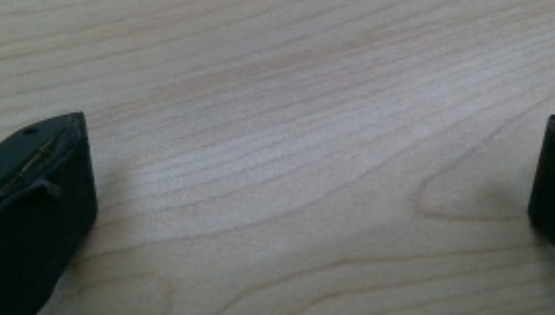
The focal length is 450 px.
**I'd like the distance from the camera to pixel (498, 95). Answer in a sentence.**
Along the camera's viewing axis, pixel (498, 95) is 10.7 centimetres out.

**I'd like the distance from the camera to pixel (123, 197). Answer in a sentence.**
Along the camera's viewing axis, pixel (123, 197) is 9.7 centimetres out.

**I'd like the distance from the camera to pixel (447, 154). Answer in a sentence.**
Along the camera's viewing axis, pixel (447, 154) is 10.2 centimetres out.

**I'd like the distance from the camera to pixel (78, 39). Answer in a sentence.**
Along the camera's viewing axis, pixel (78, 39) is 11.1 centimetres out.

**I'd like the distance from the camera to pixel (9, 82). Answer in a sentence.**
Along the camera's viewing axis, pixel (9, 82) is 10.7 centimetres out.

